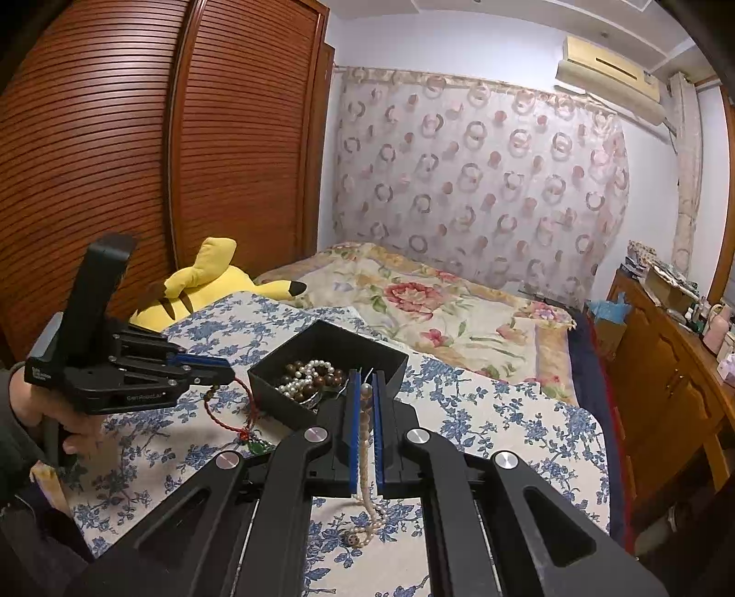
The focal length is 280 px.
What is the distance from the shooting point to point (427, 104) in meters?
1.651

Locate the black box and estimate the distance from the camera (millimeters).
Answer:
(322, 368), 342 millimeters

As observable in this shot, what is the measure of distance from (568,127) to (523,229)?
88.5 cm

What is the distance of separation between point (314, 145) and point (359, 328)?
1.114 metres

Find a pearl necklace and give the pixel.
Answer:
(365,459)

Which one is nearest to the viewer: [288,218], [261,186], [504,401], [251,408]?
[251,408]

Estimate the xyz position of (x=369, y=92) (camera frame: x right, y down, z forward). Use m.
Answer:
(0.024, -1.727, 1.756)

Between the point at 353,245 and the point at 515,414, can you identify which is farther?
the point at 353,245

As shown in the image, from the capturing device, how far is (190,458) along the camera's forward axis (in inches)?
8.67

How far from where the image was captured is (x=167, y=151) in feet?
2.053

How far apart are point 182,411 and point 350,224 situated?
7.339 ft

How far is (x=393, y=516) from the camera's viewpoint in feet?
0.662

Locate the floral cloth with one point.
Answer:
(506,427)

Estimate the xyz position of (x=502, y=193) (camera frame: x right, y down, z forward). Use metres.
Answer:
(0.969, -0.825, 1.719)

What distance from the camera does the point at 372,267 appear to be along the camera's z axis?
1392 millimetres

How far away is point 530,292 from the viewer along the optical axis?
1.901 meters

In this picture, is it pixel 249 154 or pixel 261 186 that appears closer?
pixel 249 154

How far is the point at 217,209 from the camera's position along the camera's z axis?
2.957 ft

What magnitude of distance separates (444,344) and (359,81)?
7.065ft

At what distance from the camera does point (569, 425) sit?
289 mm
